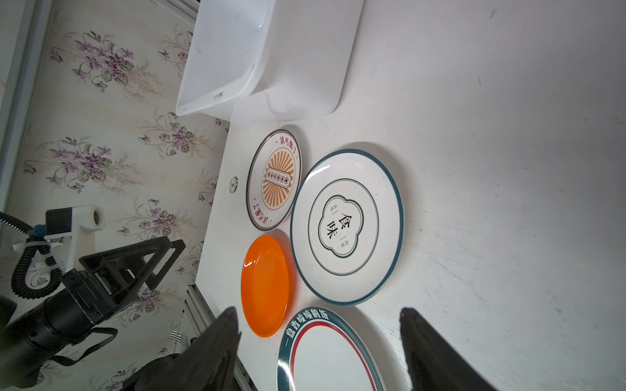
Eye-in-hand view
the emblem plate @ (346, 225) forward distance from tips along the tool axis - 17.4 cm
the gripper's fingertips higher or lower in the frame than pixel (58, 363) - higher
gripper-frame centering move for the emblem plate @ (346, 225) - 4.0 cm to the right, 7.4 cm down
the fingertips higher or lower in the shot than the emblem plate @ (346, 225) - lower
